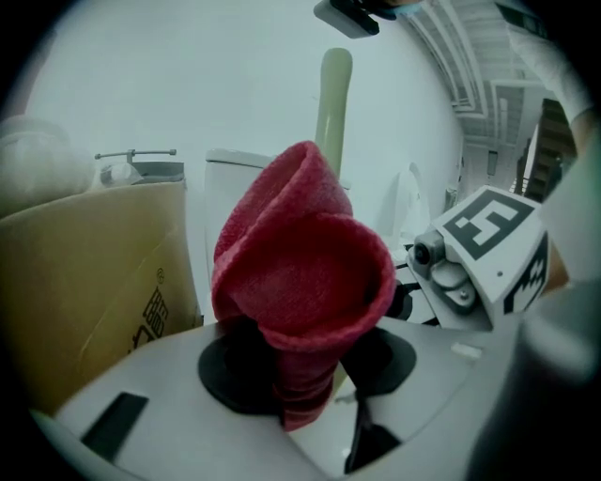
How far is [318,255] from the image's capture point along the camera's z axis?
0.065 metres

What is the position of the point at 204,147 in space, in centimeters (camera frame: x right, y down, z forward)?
(-31.5, -30.1, 36.1)

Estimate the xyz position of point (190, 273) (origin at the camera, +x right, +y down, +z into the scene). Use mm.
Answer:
(-373, 115, 400)

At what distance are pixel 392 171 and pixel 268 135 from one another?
0.744 m

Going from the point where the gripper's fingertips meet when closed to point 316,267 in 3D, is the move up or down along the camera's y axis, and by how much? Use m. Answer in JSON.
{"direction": "up", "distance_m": 0.041}

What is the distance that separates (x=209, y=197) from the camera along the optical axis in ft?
0.820

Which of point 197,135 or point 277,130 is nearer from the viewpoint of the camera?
point 197,135

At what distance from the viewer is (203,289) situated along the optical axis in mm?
474

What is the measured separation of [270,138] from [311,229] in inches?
21.25

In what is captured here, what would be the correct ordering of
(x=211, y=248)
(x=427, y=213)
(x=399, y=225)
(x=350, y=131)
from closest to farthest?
(x=211, y=248) → (x=350, y=131) → (x=399, y=225) → (x=427, y=213)

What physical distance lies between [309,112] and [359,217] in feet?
1.781

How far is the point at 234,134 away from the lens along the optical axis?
388mm

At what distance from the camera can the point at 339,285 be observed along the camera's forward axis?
2.61 inches

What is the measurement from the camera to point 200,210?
410 mm

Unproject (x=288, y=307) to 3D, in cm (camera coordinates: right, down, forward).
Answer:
(-0.6, 3.4, 6.6)

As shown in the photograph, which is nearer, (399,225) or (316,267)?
(316,267)

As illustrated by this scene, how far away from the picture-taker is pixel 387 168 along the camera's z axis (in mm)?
701

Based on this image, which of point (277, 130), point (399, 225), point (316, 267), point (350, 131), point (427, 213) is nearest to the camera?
point (316, 267)

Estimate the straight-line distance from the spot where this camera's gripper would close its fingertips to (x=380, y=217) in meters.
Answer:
0.834

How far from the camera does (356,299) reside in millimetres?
68

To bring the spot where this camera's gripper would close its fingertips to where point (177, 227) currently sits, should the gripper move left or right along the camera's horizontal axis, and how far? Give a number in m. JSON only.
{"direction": "left", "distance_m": 0.349}

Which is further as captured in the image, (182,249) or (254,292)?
(182,249)

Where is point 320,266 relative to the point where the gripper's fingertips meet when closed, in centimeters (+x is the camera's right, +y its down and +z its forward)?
(0.1, -4.1, -4.5)

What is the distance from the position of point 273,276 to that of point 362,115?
0.877m

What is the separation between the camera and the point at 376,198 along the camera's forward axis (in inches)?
28.32

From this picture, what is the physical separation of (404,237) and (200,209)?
3.595ft
